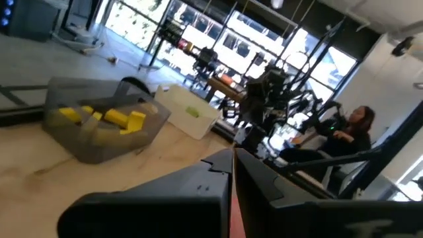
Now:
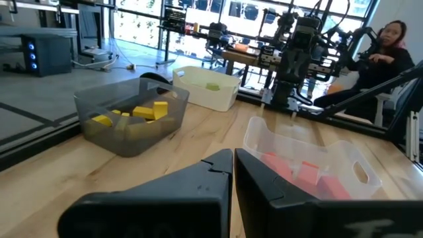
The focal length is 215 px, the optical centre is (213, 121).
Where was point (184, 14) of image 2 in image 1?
[183, 30]
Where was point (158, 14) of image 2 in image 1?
[158, 21]
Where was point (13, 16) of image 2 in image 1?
out of view
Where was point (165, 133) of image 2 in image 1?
[133, 146]
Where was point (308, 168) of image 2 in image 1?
hidden
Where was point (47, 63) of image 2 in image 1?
[22, 25]
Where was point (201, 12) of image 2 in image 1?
[199, 33]
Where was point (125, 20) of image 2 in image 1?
[122, 13]
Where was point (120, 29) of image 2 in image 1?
[114, 19]
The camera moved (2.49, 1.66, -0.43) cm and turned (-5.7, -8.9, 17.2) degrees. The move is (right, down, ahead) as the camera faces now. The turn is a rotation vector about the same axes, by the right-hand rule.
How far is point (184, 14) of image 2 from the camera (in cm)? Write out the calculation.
Same point in image 1: (183, 30)
Lens distortion: small
Corrected for the turn = (183, 30) rotated by (5.7, 8.9, -17.2) degrees = (186, 15)
Disparity in x = 186 − 184 = 2 px, too small to triangulate
Depth ≈ 426.3 cm
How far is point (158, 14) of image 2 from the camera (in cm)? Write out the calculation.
Same point in image 1: (158, 21)
Lens distortion: small
Corrected for the turn = (158, 21) rotated by (5.7, 8.9, -17.2) degrees = (160, 15)
Disparity in x = 160 − 158 = 2 px, too small to triangulate
Depth ≈ 444.1 cm
